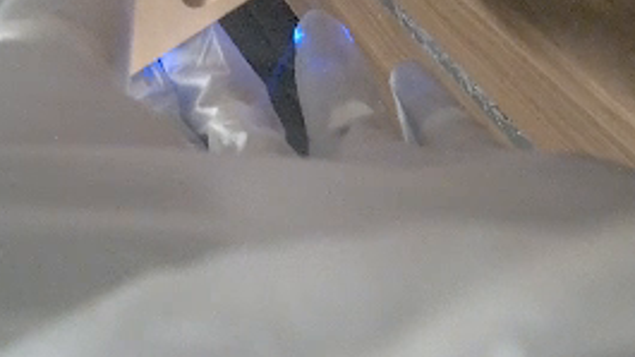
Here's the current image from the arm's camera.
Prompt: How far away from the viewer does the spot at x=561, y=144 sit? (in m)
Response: It's roughly 0.232 m from the lens.

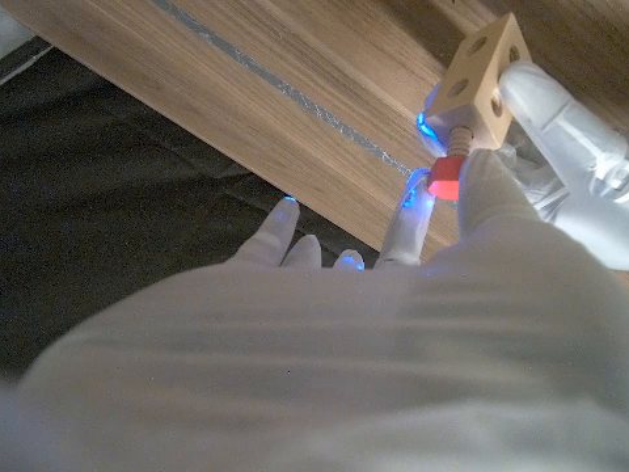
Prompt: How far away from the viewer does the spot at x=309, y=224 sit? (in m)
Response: It's roughly 0.623 m from the lens.

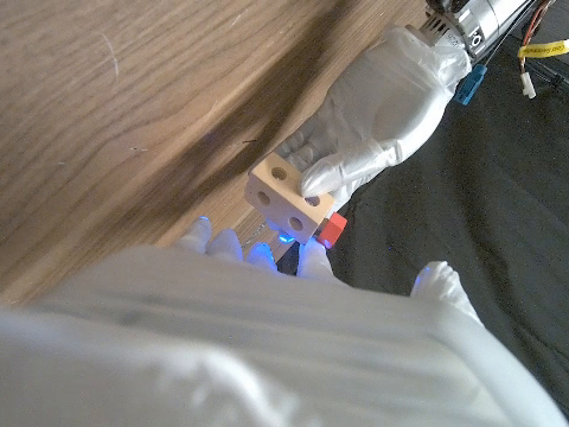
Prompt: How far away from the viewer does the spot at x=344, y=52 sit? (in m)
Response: It's roughly 0.318 m from the lens.

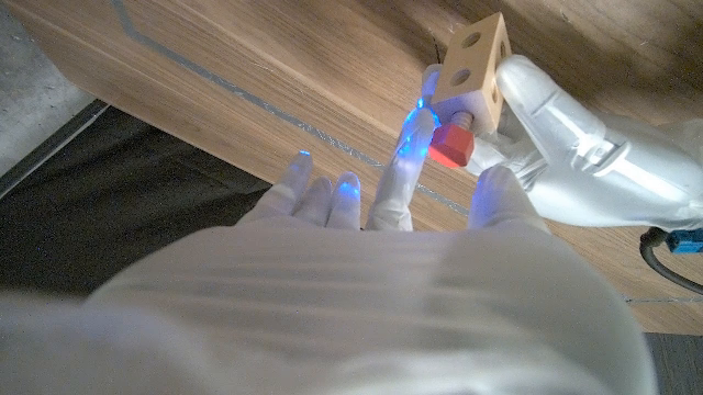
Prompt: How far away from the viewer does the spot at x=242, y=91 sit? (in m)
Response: It's roughly 0.371 m from the lens.

